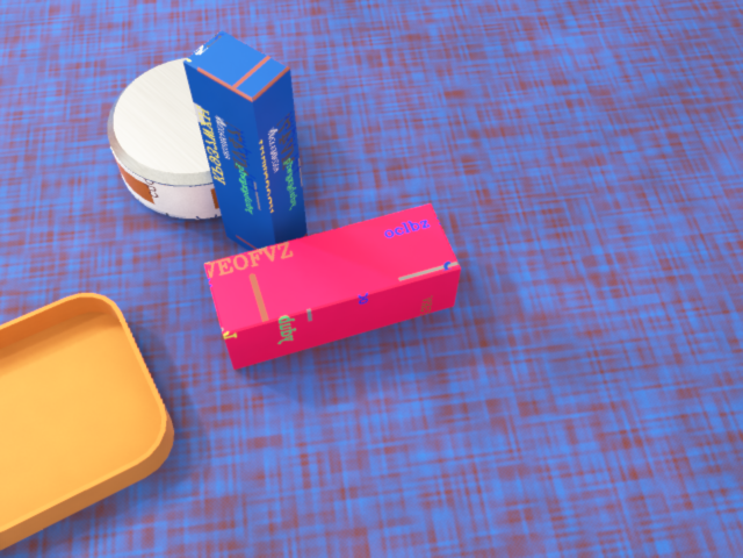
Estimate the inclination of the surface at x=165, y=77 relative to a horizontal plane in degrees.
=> 0
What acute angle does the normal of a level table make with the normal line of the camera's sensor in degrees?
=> 32
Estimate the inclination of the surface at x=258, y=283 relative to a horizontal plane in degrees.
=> 0
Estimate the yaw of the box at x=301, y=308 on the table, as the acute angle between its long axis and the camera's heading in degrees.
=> 71
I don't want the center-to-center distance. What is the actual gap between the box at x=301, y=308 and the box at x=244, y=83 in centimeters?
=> 0.7
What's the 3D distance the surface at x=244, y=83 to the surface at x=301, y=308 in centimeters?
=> 9.6
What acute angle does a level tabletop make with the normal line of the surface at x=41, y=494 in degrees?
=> 90
